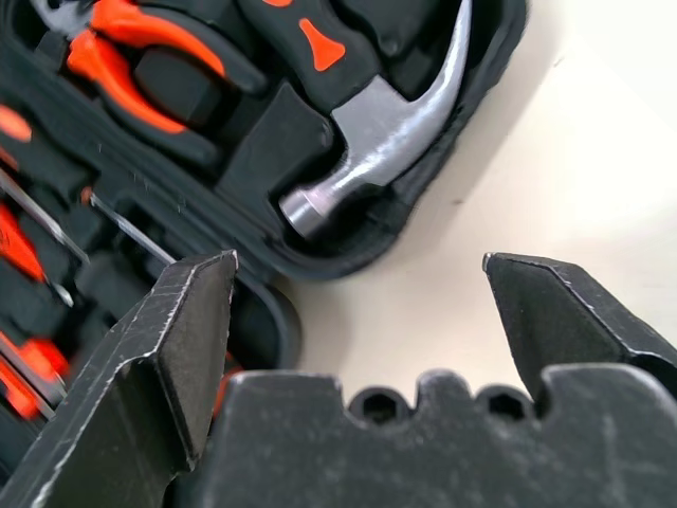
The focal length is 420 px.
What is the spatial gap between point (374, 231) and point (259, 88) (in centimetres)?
7.5

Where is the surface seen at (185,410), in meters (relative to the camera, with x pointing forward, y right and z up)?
(0.065, -0.023, -0.024)

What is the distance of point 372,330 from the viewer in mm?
167

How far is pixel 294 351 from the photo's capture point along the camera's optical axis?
0.519 ft

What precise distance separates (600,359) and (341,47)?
0.138 metres

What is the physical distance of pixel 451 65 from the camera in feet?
0.482

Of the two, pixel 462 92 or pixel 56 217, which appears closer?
pixel 462 92

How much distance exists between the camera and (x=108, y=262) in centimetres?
17.7

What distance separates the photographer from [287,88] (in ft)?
0.547

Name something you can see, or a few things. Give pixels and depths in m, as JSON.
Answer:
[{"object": "hammer", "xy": [391, 127], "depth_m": 0.153}]

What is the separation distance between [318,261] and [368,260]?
0.72 inches

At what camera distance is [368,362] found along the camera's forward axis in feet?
0.548

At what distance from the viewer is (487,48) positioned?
149 millimetres

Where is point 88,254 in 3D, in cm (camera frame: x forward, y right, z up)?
(17.9, -10.6, 0.0)

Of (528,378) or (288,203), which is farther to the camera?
(288,203)

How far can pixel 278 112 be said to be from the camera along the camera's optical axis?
0.166 meters

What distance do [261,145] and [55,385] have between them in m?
0.141
